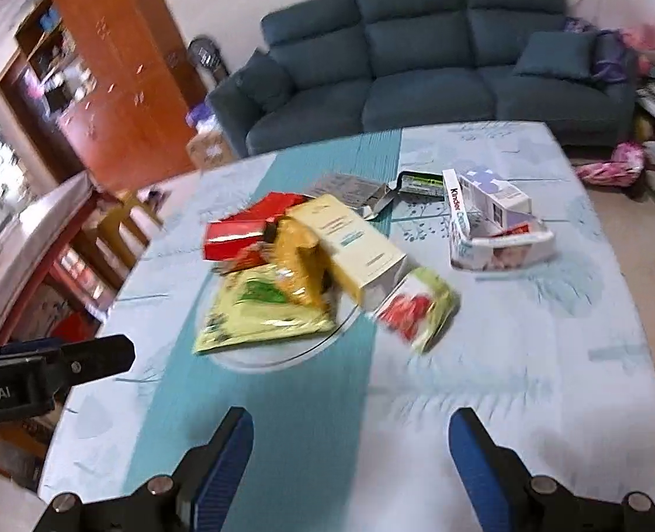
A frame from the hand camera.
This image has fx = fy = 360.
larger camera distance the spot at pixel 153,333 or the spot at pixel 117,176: spot at pixel 117,176
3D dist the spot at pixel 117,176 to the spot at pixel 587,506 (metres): 3.42
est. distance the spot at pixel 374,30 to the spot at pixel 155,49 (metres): 1.38
